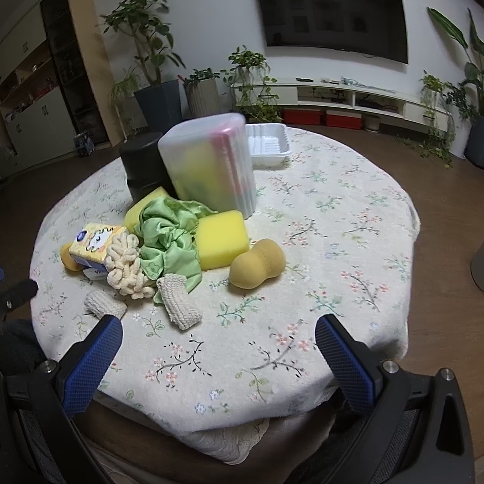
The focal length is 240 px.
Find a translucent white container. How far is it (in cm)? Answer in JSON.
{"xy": [204, 154], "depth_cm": 25.3}
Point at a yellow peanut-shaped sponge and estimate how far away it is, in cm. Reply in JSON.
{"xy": [263, 262], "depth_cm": 21.7}
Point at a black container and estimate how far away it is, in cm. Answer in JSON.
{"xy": [159, 101], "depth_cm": 173.1}
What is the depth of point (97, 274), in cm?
27.0
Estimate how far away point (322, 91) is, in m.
1.622
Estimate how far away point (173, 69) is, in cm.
172.6
